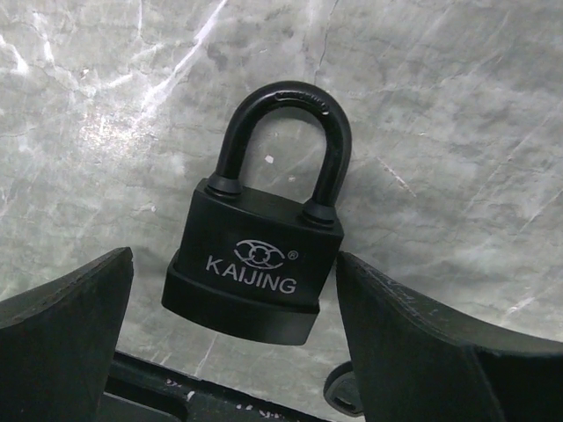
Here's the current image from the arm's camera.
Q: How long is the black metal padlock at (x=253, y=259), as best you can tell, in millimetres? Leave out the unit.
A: 87
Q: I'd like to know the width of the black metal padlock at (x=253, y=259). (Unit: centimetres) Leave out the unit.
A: 5.1
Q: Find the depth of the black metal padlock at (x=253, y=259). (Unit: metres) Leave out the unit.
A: 0.124
